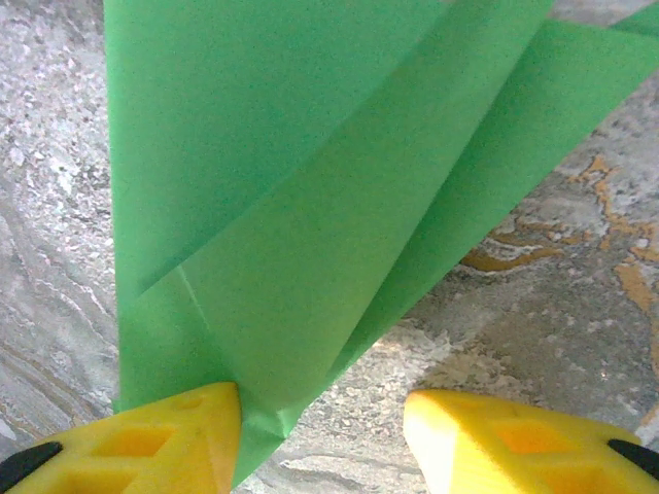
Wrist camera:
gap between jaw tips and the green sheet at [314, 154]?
5.6 centimetres
